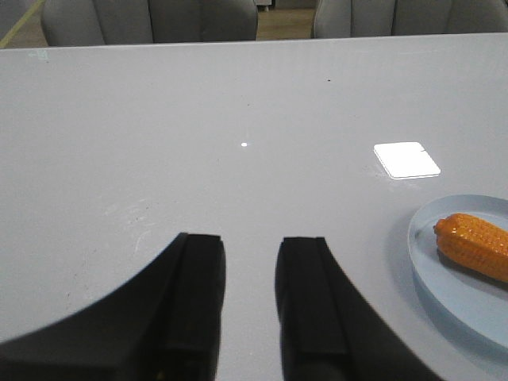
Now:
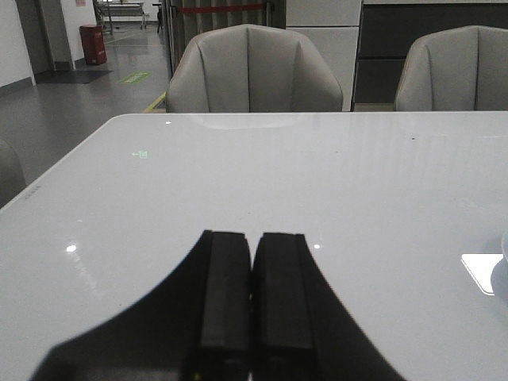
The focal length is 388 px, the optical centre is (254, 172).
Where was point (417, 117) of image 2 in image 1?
[334, 47]
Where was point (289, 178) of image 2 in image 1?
[196, 148]
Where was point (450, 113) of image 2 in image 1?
[368, 41]
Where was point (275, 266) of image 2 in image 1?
on the gripper
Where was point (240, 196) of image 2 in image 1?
[138, 181]
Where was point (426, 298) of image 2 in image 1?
hidden
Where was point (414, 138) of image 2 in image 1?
[330, 80]
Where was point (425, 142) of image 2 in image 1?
[341, 85]
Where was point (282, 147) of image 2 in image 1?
[189, 99]
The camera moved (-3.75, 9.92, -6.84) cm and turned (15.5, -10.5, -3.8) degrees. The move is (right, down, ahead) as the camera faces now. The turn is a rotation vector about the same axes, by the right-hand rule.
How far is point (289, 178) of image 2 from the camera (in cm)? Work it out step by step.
Same point in image 1: (196, 148)
Lens distortion: small
Without the rotation = (196, 148) rotated by (-15.5, 10.5, 3.8) degrees = (266, 253)
Parallax in y = 253 − 178 = 75 px
Pixels from centre = 253 − 172 = 81 px
Depth = (focal length × move down − pixels from centre × move ahead) / parallax = (388 × 9.92 − 81 × (-6.84)) / 75 = (3848.96 − (-554.04)) / 75 = 4403 / 75 = 58.7 cm
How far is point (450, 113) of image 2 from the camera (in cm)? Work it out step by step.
Same point in image 1: (368, 41)
Lens distortion: small
Without the rotation = (368, 41) rotated by (-15.5, 10.5, 3.8) degrees = (448, 156)
Parallax in y = 156 − 113 = 43 px
Pixels from centre = 156 − 172 = -16 px
Depth = (focal length × move down − pixels from centre × move ahead) / parallax = (388 × 9.92 − (-16) × (-6.84)) / 43 = (3848.96 − 109.44) / 43 = 3739.52 / 43 = 87.0 cm
